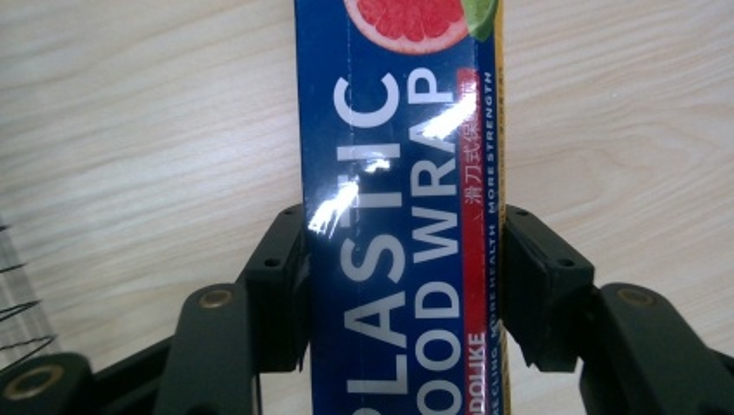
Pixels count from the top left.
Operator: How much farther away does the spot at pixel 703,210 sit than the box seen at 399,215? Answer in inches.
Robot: approximately 4.7 inches
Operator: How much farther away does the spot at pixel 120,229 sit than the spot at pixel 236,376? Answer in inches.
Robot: approximately 4.6 inches
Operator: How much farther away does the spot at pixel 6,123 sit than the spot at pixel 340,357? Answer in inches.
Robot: approximately 2.9 inches
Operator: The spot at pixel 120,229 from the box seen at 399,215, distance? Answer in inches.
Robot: approximately 5.7 inches
